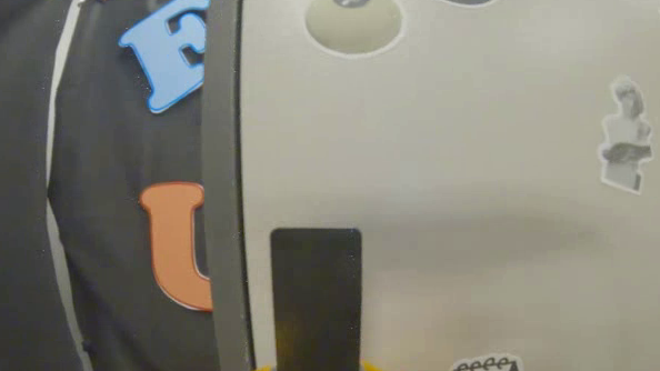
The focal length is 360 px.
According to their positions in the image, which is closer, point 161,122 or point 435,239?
point 435,239

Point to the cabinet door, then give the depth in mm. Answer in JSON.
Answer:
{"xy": [493, 190], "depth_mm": 144}

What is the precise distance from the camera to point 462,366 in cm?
14.0

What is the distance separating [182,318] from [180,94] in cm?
61.5

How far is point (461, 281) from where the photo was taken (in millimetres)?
143

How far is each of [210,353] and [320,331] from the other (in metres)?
0.75

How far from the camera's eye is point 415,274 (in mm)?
145

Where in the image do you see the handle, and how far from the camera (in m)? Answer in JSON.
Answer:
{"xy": [316, 347], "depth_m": 0.117}

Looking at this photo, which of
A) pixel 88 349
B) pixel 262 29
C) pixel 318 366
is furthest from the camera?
pixel 88 349

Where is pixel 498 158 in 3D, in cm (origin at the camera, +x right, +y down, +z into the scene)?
(7.1, -1.5, 14.4)

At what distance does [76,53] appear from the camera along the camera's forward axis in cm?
87.5

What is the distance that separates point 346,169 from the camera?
15.1 centimetres

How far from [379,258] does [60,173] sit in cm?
102.4

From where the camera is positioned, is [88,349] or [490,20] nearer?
[490,20]

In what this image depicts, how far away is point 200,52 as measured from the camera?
2.704 ft

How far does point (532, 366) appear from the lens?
0.14m

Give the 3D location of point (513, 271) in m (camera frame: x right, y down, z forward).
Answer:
(0.081, 0.040, 0.140)

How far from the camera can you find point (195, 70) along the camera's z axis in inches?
32.35

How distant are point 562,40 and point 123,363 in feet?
3.53
